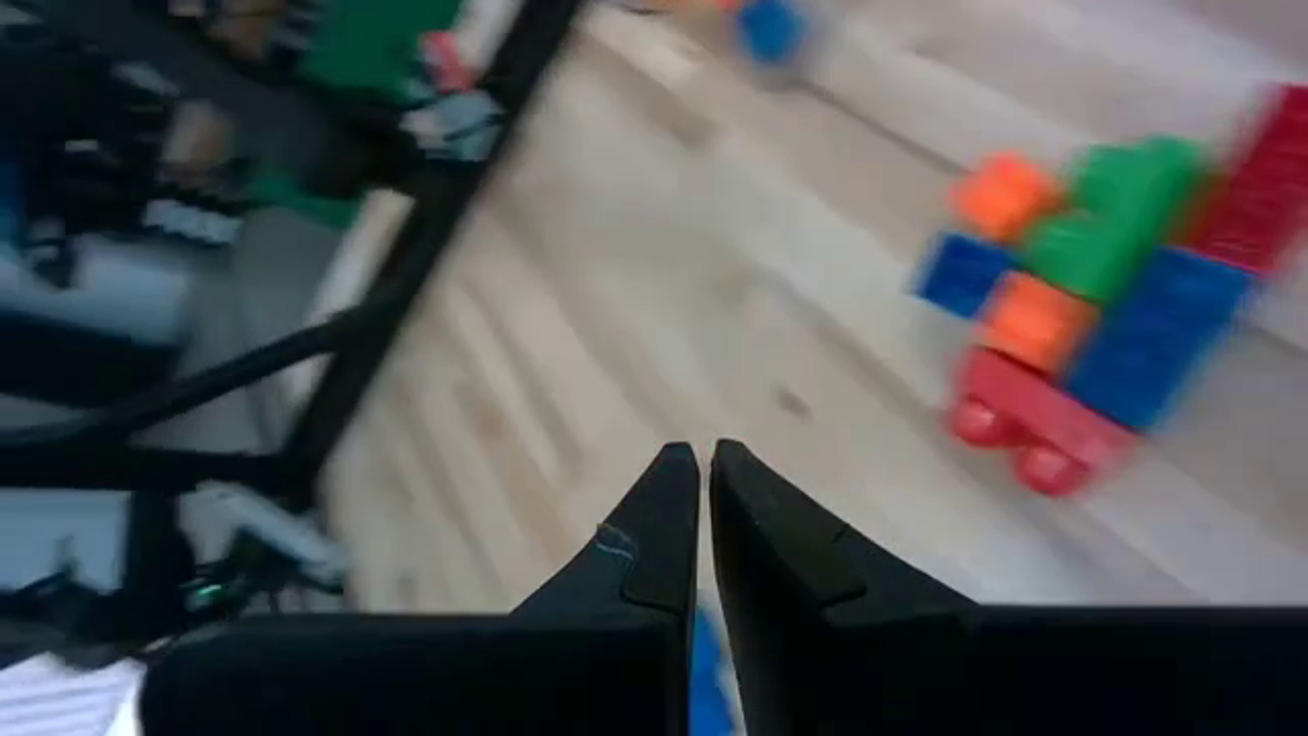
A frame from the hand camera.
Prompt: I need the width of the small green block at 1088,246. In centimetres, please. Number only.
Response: 3.9

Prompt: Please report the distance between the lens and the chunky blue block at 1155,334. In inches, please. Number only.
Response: 9.6

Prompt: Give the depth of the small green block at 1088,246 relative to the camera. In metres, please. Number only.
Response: 0.253

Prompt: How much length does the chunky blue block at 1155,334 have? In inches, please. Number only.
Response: 2.5

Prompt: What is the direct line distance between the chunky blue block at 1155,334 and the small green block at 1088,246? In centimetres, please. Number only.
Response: 4.0

